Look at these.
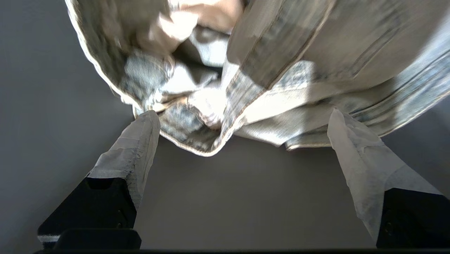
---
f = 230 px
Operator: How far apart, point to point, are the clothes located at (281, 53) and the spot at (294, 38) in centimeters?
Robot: 1.5
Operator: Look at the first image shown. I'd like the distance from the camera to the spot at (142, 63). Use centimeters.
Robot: 18.2
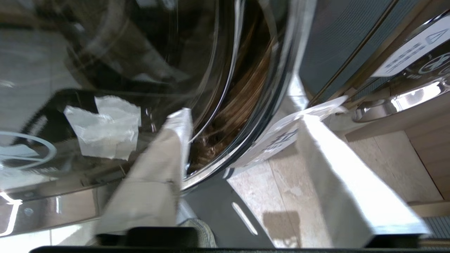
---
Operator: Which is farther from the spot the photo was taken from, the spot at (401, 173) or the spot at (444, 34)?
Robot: spot at (401, 173)
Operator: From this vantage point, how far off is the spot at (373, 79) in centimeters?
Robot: 34.4
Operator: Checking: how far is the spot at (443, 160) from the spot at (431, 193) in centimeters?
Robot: 17.7
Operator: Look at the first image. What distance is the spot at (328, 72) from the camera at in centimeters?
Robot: 21.2
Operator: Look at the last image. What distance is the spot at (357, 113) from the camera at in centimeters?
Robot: 51.2
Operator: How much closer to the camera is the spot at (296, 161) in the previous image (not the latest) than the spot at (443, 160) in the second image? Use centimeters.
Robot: 88.9
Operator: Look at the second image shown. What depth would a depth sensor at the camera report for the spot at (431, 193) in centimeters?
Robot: 111.7
